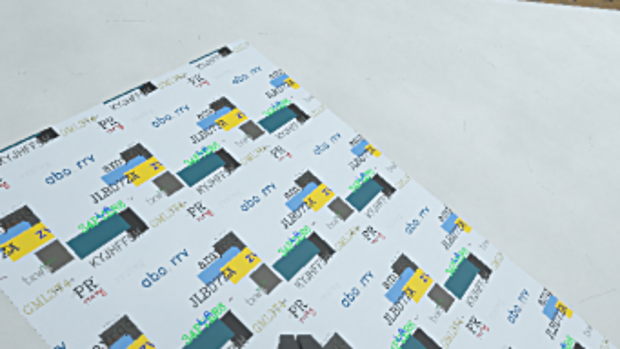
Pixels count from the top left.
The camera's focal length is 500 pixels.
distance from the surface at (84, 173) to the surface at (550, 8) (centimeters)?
I'd say 49.6cm.
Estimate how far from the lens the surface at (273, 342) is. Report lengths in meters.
0.205m.
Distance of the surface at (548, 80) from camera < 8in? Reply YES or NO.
NO
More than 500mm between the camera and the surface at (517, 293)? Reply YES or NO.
NO
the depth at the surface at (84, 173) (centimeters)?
Approximately 21.6cm.
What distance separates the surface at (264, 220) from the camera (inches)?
Somewhere near 9.6in.
